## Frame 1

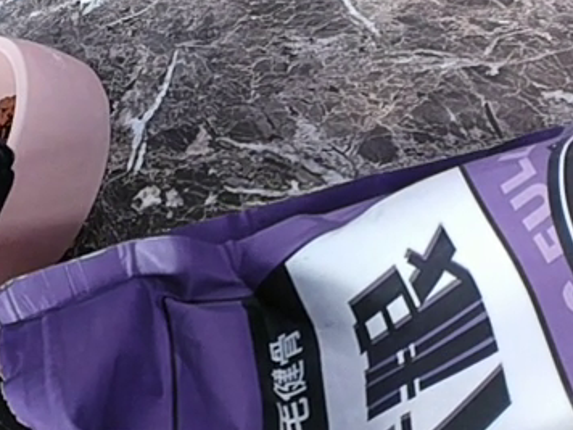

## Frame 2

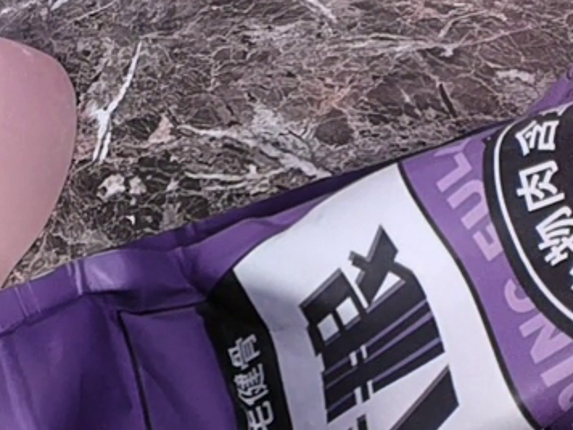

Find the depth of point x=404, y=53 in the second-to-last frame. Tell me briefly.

Looks like 23.5 centimeters.

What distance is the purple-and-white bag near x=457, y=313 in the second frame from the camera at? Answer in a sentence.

The depth is 8.6 centimeters.

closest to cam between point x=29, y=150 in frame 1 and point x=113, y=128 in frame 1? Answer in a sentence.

Point x=29, y=150 in frame 1 is nearer the lens.

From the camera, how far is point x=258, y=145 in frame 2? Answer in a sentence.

The camera is 24.0 centimeters from point x=258, y=145 in frame 2.

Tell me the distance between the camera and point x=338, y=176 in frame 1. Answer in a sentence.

I'd say 22.9 centimeters.

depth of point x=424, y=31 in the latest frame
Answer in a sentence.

It's 23.0 centimeters away.

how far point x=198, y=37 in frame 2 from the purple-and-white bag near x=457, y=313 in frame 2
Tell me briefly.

~22.4 centimeters

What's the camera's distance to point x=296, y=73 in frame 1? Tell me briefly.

Roughly 25.1 centimeters from the viewpoint.

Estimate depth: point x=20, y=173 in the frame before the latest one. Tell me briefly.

Roughly 23.5 centimeters.

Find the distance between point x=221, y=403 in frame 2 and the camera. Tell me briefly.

10.2 centimeters, roughly.

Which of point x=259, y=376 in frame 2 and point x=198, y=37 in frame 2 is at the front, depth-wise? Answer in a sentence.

Point x=259, y=376 in frame 2 is in front.

